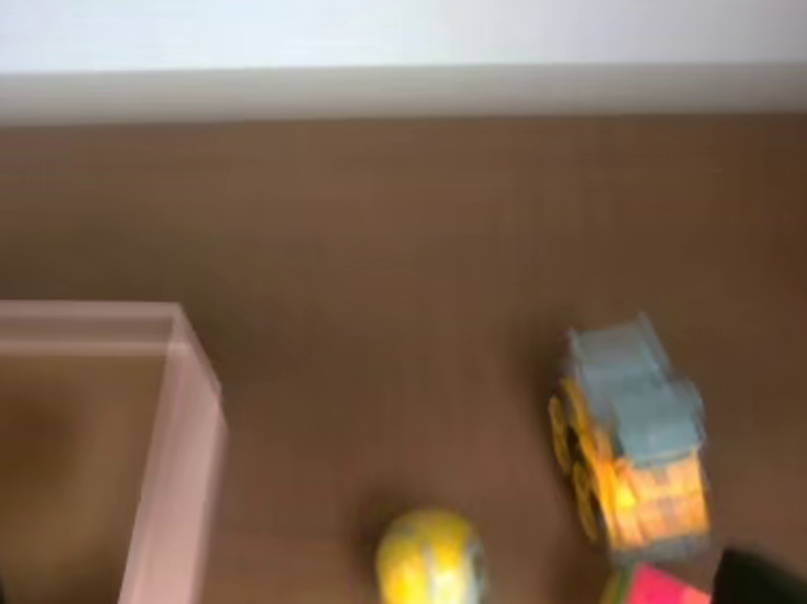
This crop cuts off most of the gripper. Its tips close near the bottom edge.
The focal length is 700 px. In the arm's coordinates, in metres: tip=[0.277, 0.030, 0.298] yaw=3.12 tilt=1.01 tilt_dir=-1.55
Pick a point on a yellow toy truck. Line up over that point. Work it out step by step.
Yellow toy truck: pixel (626, 410)
Spot straight below the gripper: below the image
Offset right in the image ≈ 0.132 m
Offset up in the image ≈ 0.143 m
Image right, in the arm's axes = (cos(yaw), sin(yaw)) = (cos(3.12), sin(3.12)) = (-1.000, 0.022)
Image up, in the arm's axes = (-sin(yaw), cos(yaw)) = (-0.022, -1.000)
Move = offset right * image right + offset up * image up = 0.132 * (-1.000, 0.022) + 0.143 * (-0.022, -1.000) = (-0.135, -0.140) m
Target = tip + move = (0.277, 0.030) + (-0.135, -0.140) = (0.142, -0.110) m
Length of the move = sqrt((-0.135)^2 + (-0.140)^2) = 0.194 m
Lined up before the move (within 0.02 m)? 0.194 >= 0.02, so no
